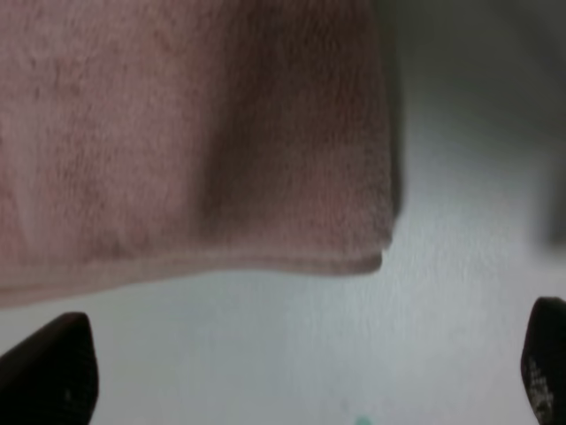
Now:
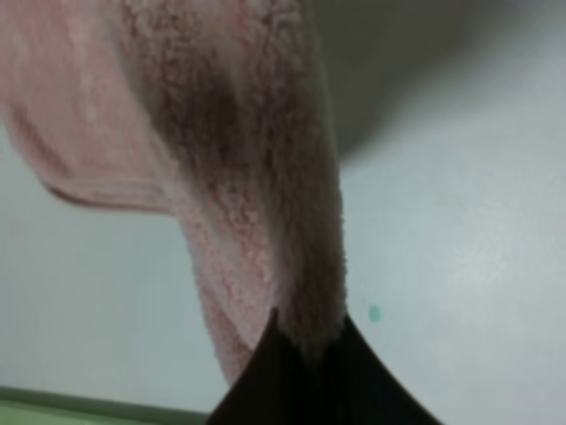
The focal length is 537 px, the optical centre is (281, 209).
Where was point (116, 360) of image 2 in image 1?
out of view
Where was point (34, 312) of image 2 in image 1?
out of view
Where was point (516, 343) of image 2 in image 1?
out of view
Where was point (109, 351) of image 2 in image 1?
out of view
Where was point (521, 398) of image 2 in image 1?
out of view
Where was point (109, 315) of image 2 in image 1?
out of view
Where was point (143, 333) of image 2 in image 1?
out of view
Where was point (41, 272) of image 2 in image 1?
out of view
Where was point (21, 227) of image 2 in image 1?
out of view
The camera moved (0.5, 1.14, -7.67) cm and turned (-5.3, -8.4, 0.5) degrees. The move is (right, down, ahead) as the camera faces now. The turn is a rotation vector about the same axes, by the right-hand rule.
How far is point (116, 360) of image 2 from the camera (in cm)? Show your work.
Same point in image 1: out of view, so can't triangulate
Estimated depth ≈ 36.5 cm
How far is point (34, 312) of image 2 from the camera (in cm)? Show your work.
Same point in image 1: out of view, so can't triangulate
Estimated depth ≈ 38.6 cm
